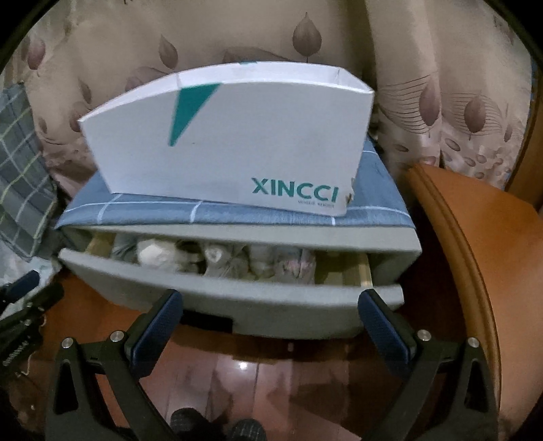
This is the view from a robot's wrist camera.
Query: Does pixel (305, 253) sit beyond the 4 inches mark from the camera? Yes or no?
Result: yes
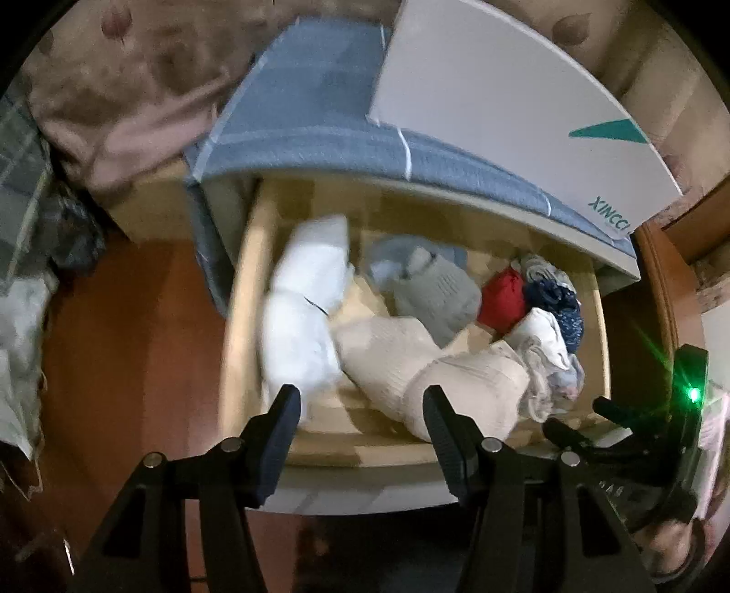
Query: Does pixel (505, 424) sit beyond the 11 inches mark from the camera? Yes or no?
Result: no
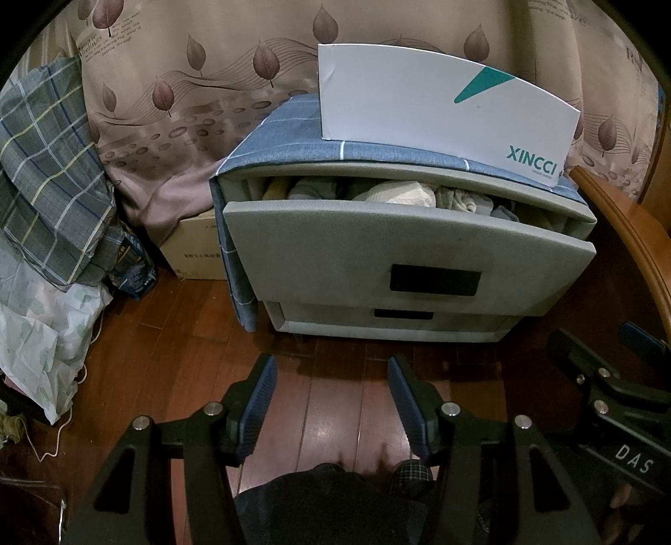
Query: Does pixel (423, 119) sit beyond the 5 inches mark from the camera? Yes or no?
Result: yes
